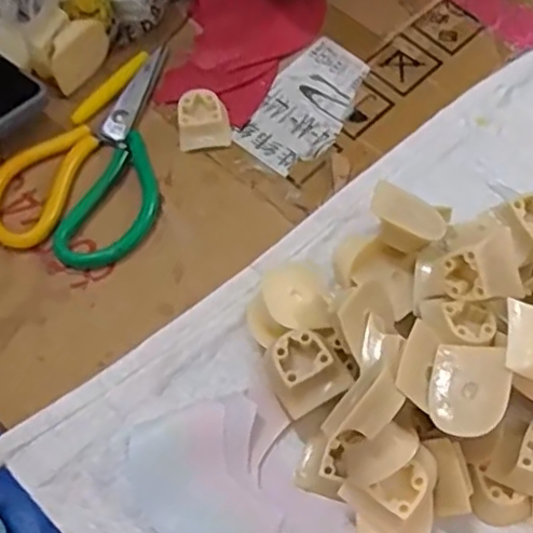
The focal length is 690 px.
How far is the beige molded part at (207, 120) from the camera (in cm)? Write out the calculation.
Opposite edges: (204, 88), (204, 150)
True size ~ 4.5 cm
Apparent size = 150 - 88 = 62 px
Distance from the camera = focal length * true size / apparent size = 690 * 4.5 / 62 = 50.1 cm
